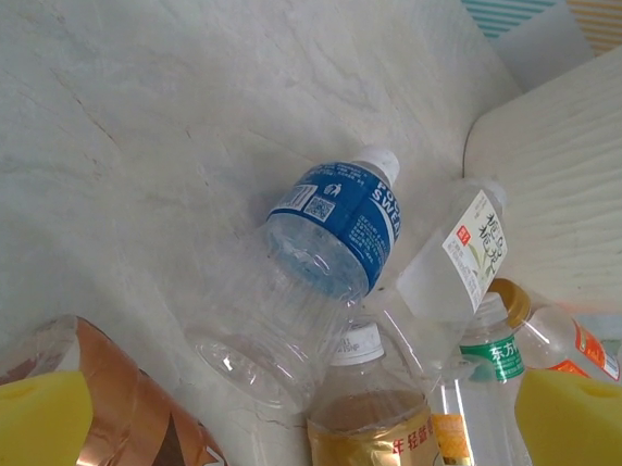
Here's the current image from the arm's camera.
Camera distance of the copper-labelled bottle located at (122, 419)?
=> 126 mm
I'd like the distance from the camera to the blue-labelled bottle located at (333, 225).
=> 203 mm
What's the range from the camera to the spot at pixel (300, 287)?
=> 202 mm
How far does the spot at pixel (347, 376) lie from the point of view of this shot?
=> 220 mm
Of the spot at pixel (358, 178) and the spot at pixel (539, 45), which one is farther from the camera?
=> the spot at pixel (539, 45)
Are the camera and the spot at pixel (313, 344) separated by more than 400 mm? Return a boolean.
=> false
